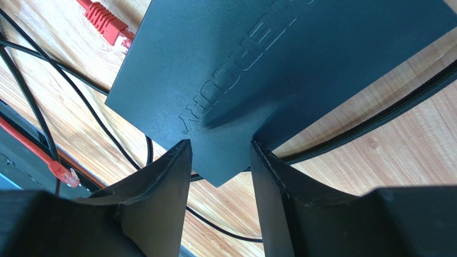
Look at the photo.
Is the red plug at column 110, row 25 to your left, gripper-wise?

Yep

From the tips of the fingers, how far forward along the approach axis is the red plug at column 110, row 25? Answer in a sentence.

Moving straight along its axis, the tool tip reaches the level of the red plug at column 110, row 25 after 4.9 centimeters.

